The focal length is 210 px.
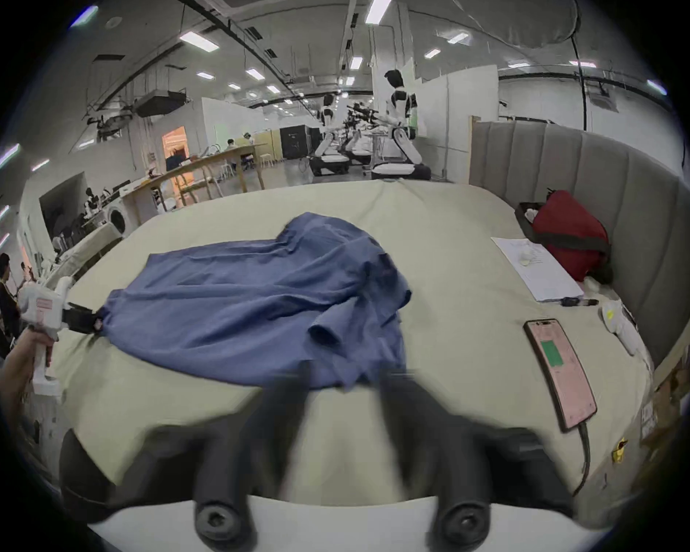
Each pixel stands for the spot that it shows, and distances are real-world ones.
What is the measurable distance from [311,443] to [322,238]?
290 millimetres

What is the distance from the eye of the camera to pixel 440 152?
264.5 centimetres

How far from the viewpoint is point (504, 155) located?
0.554m

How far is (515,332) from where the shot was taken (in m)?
0.209

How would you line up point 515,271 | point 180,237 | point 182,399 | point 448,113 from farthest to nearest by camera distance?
point 448,113 > point 180,237 > point 515,271 > point 182,399

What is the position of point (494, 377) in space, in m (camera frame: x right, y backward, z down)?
(0.164, -0.171, 0.111)

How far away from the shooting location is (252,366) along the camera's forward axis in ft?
0.652

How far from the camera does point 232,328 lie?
23.1cm

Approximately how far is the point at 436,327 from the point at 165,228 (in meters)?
1.085

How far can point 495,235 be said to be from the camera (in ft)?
1.358

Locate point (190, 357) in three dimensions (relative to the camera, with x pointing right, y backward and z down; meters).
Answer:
(-0.192, -0.199, 0.102)

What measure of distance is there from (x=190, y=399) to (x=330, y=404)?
0.531ft

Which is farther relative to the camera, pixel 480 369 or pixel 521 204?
pixel 521 204

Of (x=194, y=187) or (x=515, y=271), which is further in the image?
(x=194, y=187)

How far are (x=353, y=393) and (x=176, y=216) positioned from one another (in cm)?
120.8

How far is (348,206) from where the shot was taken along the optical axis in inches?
23.66

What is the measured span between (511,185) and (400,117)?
5.826 feet

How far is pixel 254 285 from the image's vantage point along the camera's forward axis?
298 mm

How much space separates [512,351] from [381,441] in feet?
0.616

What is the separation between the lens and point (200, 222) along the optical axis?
662 mm

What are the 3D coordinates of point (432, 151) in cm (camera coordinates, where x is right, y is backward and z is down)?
(144.6, -282.3, -204.1)

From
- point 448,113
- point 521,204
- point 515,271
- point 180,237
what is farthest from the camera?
point 448,113

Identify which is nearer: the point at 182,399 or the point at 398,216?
the point at 182,399
